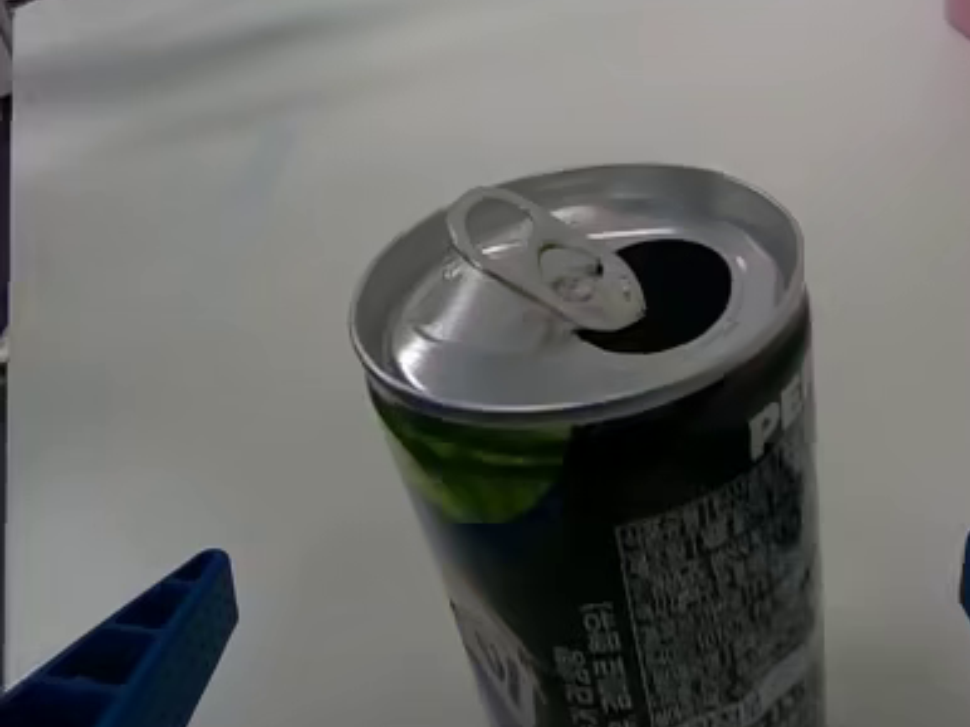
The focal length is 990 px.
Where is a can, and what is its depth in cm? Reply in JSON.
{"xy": [616, 584], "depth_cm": 10.3}
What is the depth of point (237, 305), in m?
0.333
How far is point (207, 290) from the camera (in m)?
0.345
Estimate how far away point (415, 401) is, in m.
0.097
